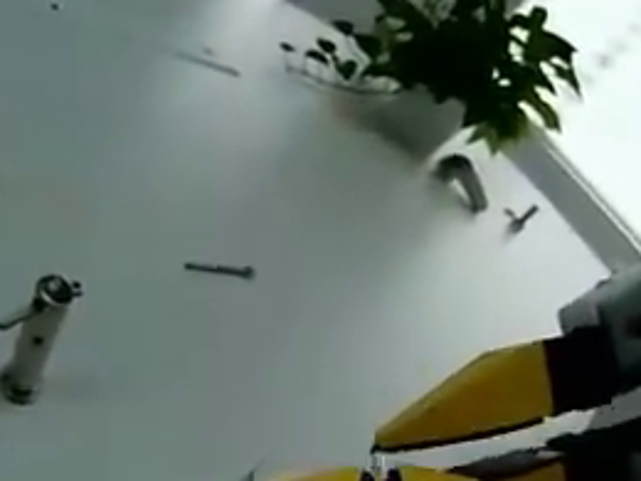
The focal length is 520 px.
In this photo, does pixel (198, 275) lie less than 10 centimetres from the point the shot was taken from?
Nope.
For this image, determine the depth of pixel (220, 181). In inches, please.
Estimated at 16.1 inches.
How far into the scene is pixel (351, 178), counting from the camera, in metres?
Its depth is about 0.603 metres.
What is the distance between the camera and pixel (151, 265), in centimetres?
Roughly 29.1 centimetres from the viewpoint.
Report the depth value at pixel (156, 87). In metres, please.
Its depth is about 0.450 metres.
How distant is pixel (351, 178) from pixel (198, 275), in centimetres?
About 32.6 centimetres.
